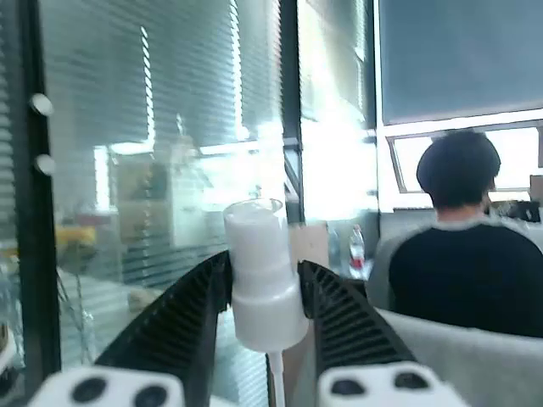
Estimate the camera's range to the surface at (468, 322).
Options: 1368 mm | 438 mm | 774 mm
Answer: 774 mm
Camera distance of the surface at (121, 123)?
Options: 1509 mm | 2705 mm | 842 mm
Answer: 842 mm
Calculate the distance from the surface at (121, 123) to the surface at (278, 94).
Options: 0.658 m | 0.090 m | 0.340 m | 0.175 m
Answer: 0.658 m
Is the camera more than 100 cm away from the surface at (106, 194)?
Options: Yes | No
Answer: No
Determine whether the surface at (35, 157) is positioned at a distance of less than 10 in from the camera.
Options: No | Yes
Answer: No
